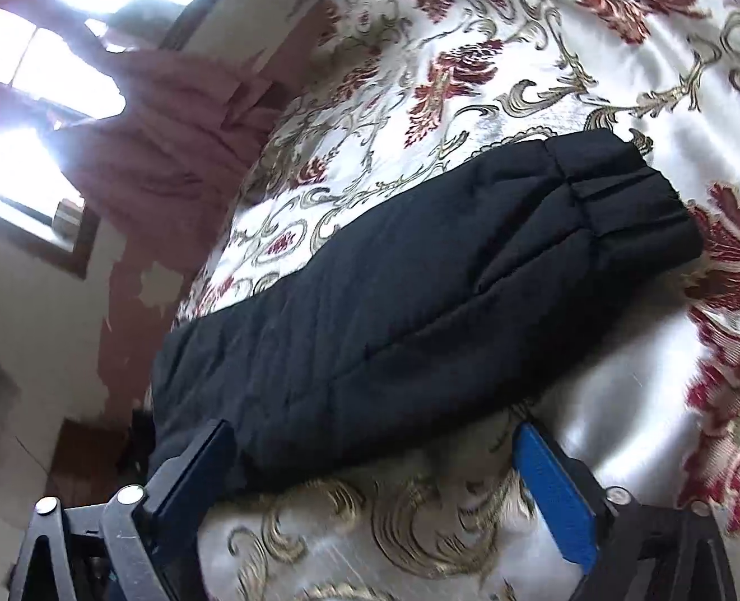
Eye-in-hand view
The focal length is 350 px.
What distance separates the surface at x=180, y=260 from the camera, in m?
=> approx. 1.084 meters
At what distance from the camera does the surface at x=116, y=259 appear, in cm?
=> approx. 102.8 centimeters
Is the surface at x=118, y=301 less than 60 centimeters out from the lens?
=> no
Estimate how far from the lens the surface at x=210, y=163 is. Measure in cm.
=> approx. 91.8 centimeters
